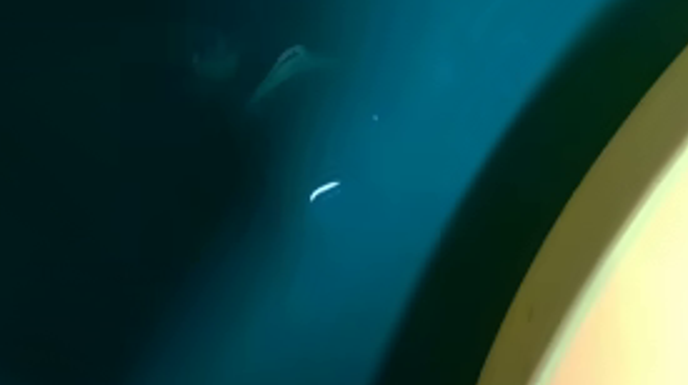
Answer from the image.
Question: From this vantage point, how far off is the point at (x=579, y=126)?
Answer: 8.1 centimetres or so.

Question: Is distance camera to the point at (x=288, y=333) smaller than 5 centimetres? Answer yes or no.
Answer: no

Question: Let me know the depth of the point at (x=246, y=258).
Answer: 7.8 centimetres from the camera.

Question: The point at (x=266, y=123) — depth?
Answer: I'd estimate 7.4 centimetres.

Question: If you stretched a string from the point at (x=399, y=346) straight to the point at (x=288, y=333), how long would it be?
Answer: approx 1.2 centimetres

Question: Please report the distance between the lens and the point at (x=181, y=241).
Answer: It's 7.6 centimetres away.

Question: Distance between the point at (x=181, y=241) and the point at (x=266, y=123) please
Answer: That's roughly 1.3 centimetres.

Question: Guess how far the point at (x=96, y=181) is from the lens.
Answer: Depth: 7.2 centimetres.

